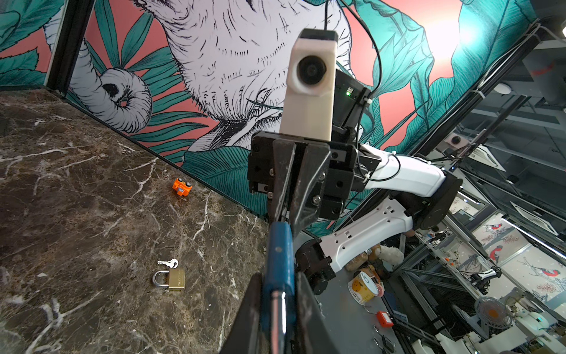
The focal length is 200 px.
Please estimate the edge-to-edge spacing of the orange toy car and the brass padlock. 0.191 metres
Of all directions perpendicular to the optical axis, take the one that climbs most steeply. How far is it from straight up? 18°
